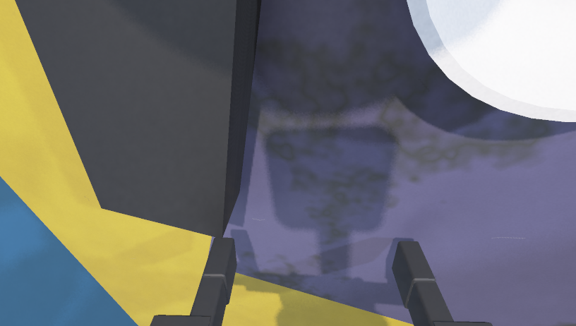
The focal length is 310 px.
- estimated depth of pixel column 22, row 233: 19.9 inches
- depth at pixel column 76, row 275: 24.9 inches
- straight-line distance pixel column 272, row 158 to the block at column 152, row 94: 2.1 inches
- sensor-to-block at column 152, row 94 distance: 3.1 inches
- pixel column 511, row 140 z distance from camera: 3.8 inches
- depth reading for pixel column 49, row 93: 4.6 inches
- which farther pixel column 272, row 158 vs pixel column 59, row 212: pixel column 59, row 212
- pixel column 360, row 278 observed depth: 6.8 inches
